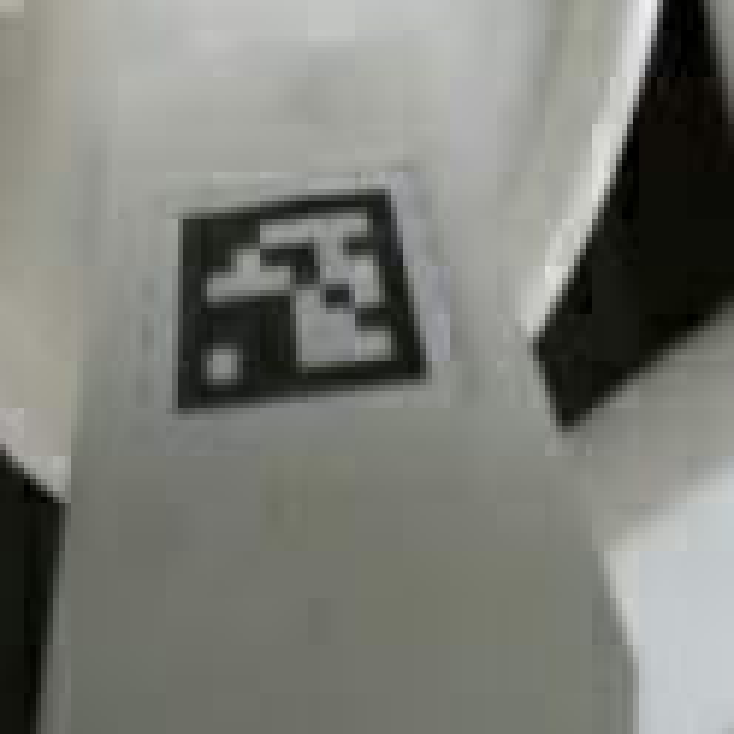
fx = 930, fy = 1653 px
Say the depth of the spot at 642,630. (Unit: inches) 4.7 in.
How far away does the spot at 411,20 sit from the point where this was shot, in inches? 5.1 in.
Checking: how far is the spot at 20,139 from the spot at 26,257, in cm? 0.9 cm.
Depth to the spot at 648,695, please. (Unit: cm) 12.2 cm.
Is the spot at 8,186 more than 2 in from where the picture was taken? Yep.
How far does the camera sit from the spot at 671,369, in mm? 141 mm.
